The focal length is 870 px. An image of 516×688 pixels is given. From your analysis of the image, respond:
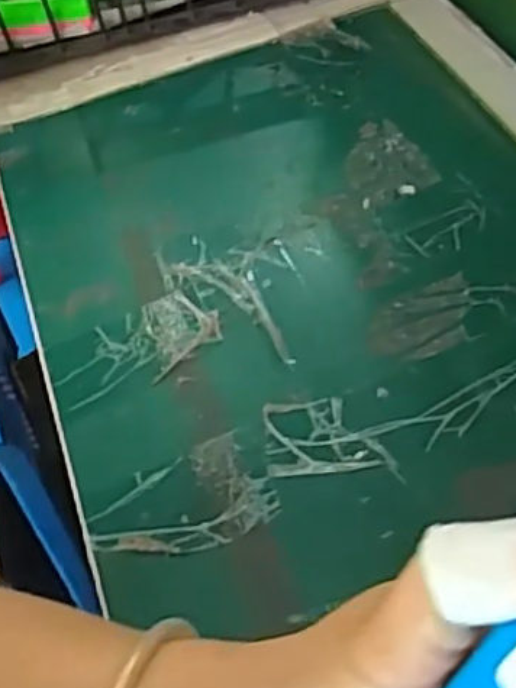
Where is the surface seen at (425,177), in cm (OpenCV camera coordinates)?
(9.8, -9.7, 49.6)

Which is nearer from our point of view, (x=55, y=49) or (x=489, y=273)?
(x=489, y=273)

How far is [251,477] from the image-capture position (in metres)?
0.401

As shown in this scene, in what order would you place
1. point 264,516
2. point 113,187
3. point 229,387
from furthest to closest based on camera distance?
point 113,187
point 229,387
point 264,516

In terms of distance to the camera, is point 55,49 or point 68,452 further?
point 55,49

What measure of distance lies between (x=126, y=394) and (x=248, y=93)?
23.5 centimetres

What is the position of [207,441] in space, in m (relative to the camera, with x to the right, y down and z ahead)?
(-0.023, 0.043, 0.414)

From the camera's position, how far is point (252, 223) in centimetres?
49.0

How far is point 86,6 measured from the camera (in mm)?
592

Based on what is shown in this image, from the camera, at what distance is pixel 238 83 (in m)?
0.570

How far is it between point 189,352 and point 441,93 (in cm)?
24.2

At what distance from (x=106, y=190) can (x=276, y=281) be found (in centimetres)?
13.4

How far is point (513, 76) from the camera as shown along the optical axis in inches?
21.37

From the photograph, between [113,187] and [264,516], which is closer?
[264,516]

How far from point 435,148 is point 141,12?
0.806 feet

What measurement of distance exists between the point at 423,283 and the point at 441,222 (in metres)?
0.045

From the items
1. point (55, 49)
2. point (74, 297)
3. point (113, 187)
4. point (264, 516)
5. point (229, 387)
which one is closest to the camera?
point (264, 516)

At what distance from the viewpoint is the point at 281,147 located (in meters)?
0.526

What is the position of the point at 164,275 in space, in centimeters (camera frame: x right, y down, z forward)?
(-5.1, -3.8, 47.7)

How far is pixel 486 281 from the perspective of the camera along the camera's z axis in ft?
1.460

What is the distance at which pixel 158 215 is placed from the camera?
0.504m

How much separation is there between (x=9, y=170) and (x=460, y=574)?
0.443 meters

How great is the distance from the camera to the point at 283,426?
0.412 metres
